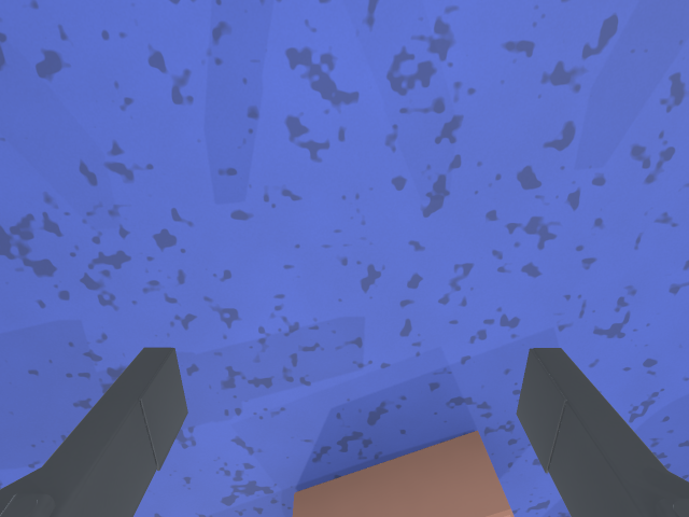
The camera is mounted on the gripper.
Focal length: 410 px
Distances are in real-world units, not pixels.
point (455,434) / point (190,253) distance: 13.8 cm
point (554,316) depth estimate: 16.1 cm
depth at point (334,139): 13.0 cm
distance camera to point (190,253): 14.4 cm
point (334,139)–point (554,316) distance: 10.9 cm
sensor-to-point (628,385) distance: 17.7 cm
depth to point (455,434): 18.5 cm
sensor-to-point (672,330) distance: 16.6 cm
